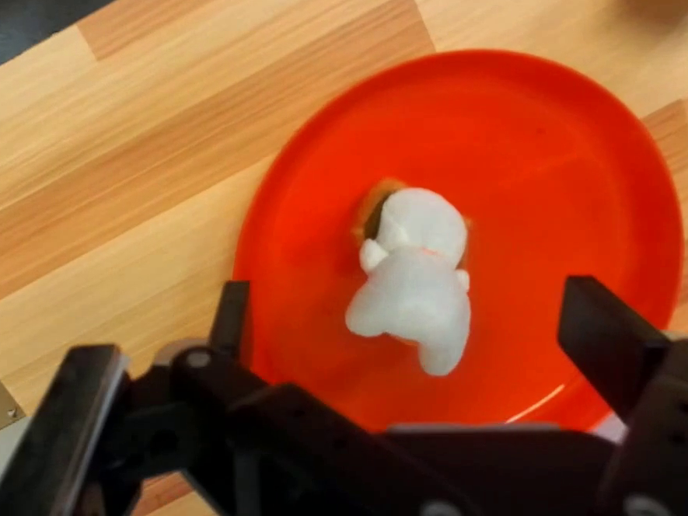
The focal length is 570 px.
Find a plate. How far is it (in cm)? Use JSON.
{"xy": [483, 124], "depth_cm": 24.3}
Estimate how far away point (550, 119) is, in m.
0.245
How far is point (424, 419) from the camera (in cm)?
27.3
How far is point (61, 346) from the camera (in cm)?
25.2
